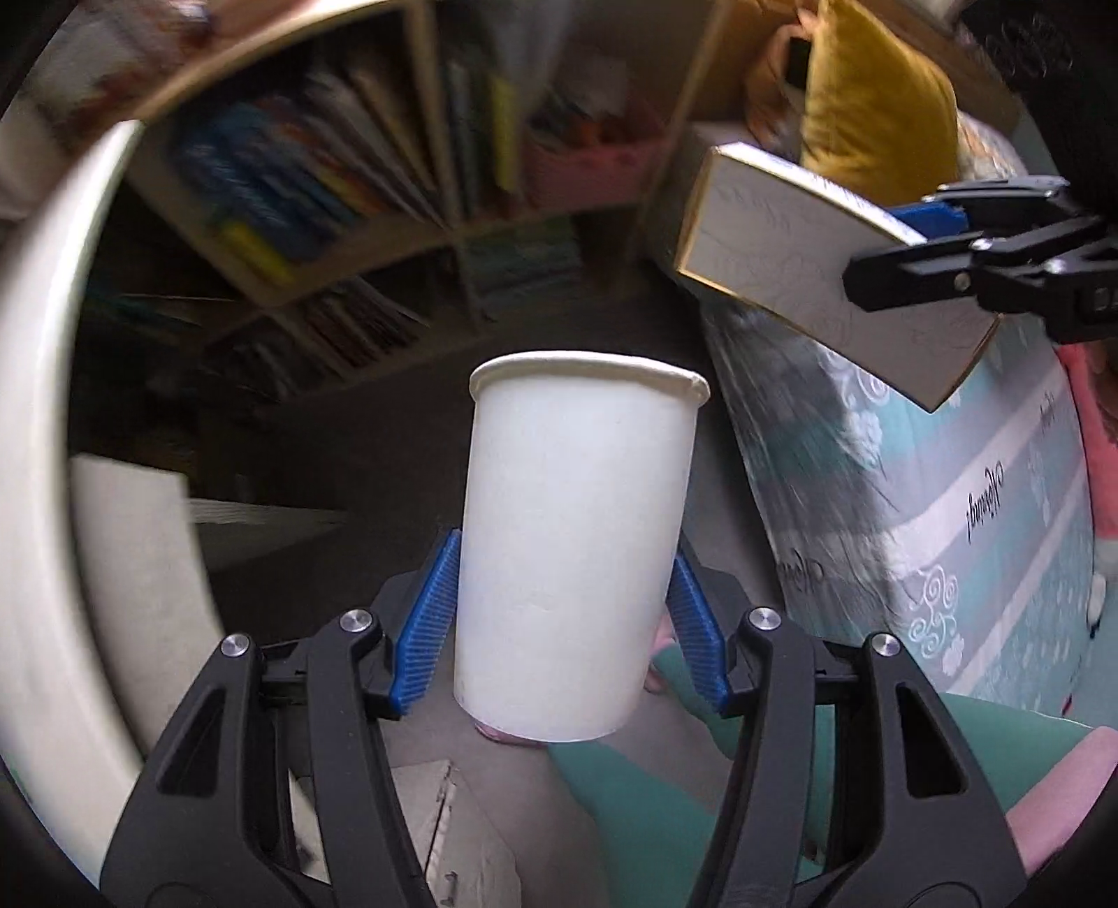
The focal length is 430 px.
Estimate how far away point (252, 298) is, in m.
0.452
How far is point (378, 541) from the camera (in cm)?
81.0
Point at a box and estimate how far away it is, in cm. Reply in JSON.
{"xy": [825, 273], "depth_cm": 11.1}
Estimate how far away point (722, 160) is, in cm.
10.3
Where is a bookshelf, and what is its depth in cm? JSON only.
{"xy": [392, 175], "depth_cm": 40.4}
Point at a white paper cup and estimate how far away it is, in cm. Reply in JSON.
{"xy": [574, 552], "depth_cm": 8.2}
